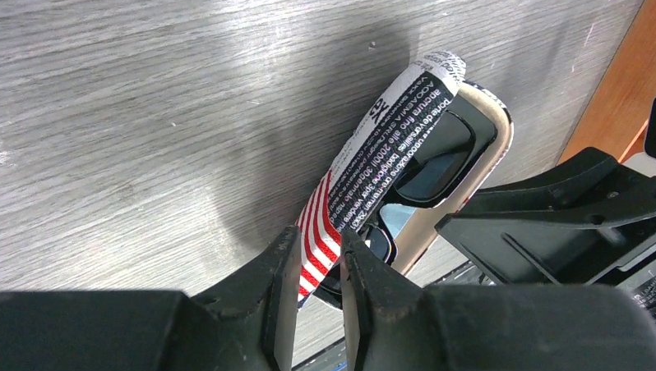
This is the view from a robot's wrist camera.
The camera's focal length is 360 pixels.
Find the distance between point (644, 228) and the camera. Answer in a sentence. Its depth is about 18.4 centimetres.
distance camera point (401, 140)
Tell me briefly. Approximately 14.2 centimetres.
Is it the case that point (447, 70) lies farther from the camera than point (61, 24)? yes
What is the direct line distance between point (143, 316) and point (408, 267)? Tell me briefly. Roughly 19.9 centimetres.
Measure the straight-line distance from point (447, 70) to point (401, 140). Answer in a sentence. That's roughly 3.2 centimetres.
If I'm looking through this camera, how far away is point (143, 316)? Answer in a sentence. It's about 3.2 centimetres away.
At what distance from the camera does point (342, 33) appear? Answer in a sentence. The depth is 15.4 centimetres.
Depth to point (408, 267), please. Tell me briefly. 21.6 centimetres, roughly.
